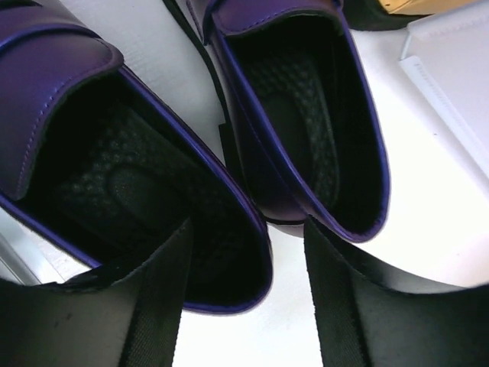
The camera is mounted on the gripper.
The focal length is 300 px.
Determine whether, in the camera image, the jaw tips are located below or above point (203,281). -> Above.
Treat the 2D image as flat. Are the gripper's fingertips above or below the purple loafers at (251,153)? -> Below.
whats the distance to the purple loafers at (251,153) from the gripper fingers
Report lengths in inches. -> 1.7 inches.
